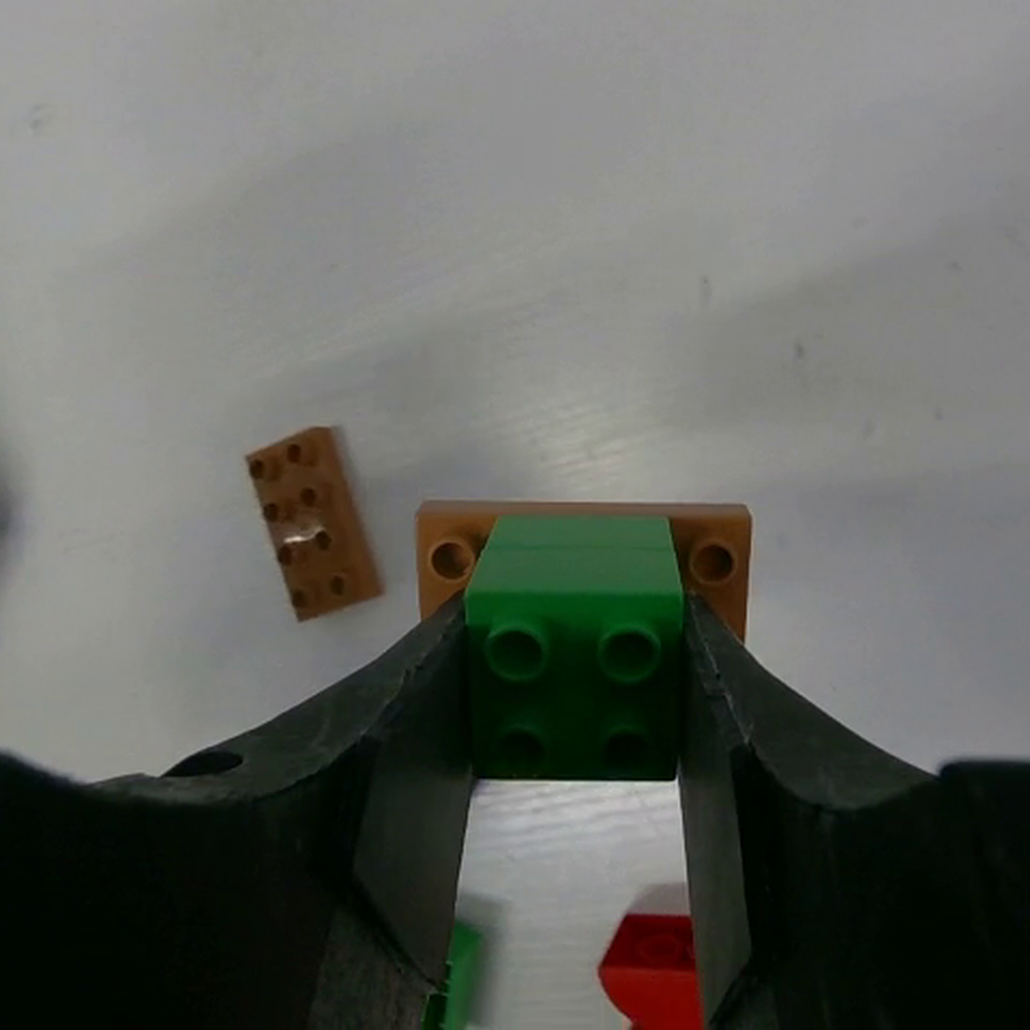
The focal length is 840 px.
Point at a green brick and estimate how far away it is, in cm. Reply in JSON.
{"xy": [576, 623], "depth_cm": 12.7}
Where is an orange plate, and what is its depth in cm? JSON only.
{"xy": [451, 526], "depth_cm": 16.0}
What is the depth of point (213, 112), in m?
0.307
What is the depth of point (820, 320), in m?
0.253
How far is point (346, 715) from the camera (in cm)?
8.9
